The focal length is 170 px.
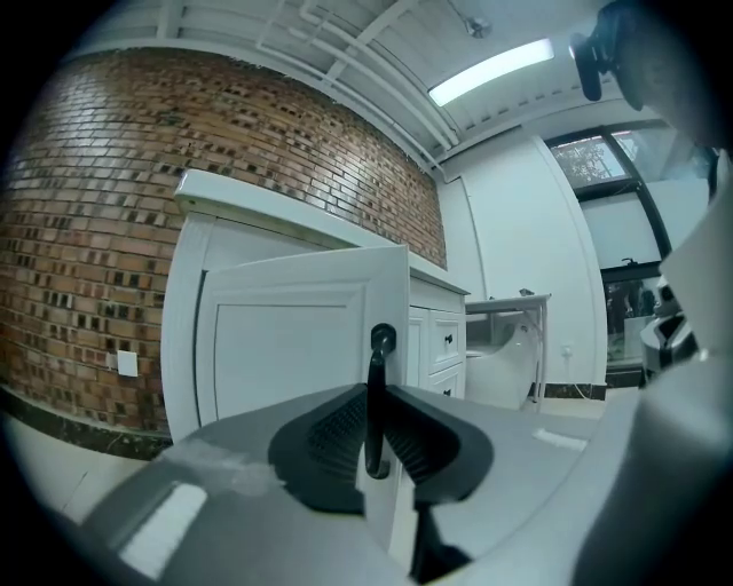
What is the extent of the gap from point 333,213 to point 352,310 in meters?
0.921

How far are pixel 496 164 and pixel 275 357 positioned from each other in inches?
93.71

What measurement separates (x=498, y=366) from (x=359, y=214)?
1.257 meters

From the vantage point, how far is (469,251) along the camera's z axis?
1.582 metres

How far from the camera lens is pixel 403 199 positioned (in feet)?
4.501

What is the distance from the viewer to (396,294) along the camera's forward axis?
0.128 m

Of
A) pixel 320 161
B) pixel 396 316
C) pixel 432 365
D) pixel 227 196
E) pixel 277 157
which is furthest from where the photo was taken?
pixel 320 161

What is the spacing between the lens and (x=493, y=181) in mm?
1387

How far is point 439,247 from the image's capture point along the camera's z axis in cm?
167.6

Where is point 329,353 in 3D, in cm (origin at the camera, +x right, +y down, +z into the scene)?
(-3.4, 4.9, 13.8)

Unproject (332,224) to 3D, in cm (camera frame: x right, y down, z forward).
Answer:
(-7.0, -13.2, 30.9)

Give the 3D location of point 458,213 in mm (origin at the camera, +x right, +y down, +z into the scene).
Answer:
(982, -900, 1686)

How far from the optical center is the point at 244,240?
0.791 feet

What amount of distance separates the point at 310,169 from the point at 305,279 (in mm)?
1020

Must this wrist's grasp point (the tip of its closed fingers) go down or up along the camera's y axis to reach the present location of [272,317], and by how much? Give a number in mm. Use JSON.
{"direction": "up", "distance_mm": 32}

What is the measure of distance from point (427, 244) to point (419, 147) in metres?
1.167

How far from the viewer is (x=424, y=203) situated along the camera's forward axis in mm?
1608

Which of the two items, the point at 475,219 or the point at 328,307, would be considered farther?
the point at 475,219

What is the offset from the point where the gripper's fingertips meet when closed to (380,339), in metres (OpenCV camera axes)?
(0.000, -0.021, 0.011)

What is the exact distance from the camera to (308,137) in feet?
2.725

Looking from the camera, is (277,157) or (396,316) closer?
(396,316)

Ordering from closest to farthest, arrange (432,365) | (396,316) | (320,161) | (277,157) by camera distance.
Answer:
(396,316)
(432,365)
(277,157)
(320,161)

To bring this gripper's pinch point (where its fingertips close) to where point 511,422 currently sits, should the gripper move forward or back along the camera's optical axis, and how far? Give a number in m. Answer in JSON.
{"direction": "back", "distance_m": 0.063}

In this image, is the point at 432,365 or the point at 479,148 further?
the point at 479,148

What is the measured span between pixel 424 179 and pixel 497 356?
6.274 ft

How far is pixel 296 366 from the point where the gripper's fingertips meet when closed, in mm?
82

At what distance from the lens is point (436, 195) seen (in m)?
1.871
